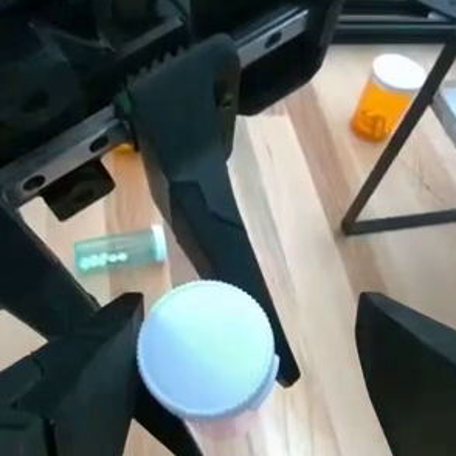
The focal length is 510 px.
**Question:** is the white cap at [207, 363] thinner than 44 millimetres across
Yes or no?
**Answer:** Yes

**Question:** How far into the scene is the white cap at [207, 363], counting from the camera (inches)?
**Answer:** About 3.7 inches

